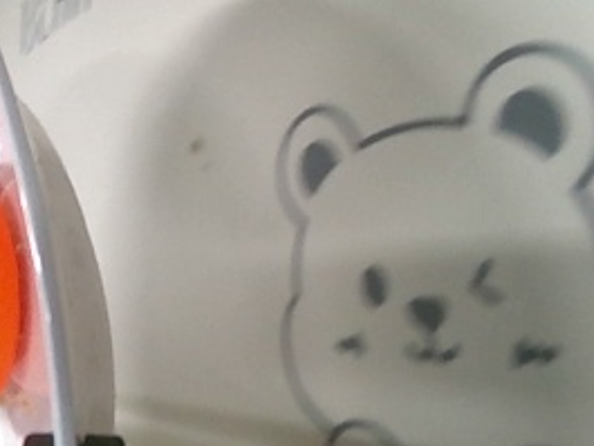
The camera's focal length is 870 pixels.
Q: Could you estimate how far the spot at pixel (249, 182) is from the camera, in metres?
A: Somewhere near 0.277 metres.
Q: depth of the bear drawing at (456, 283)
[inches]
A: Depth: 8.5 inches.
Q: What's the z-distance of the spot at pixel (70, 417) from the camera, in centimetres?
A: Somewhere near 13.9 centimetres.
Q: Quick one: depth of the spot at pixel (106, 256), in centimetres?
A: About 35.3 centimetres from the camera.
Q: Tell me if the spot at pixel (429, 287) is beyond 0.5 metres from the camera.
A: no
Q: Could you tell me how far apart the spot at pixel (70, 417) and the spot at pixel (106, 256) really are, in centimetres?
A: Roughly 21.9 centimetres.
